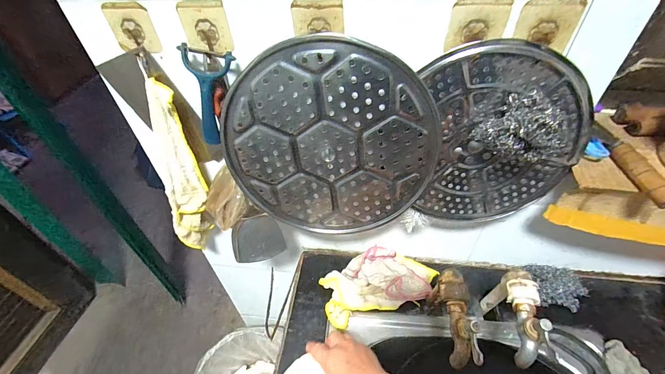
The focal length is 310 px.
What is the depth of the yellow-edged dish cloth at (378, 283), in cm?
59.7
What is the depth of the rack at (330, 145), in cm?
44.6
